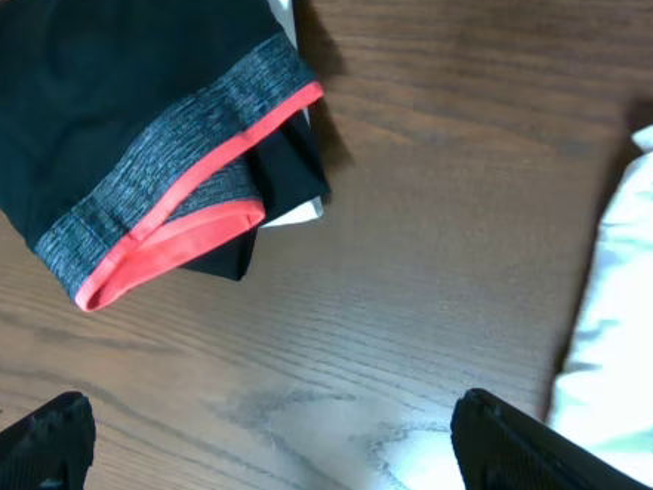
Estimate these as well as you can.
1. Check whether the distance from the camera to the surface at x=319, y=108 exceeds 0.2 m. Format: JSON
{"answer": true}
2. Is it the surface at x=259, y=42 or the surface at x=169, y=486 that's closer to the camera? Format: JSON
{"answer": "surface at x=259, y=42"}
3. Tell me the distance from the camera to the surface at x=248, y=310. Use m. Format: JSON
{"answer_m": 0.365}
4. Straight-line distance, the surface at x=277, y=34 to the surface at x=259, y=42? Use m. Format: JSON
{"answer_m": 0.012}
5. Say the depth of the surface at x=277, y=34. Use m. Format: JSON
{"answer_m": 0.282}
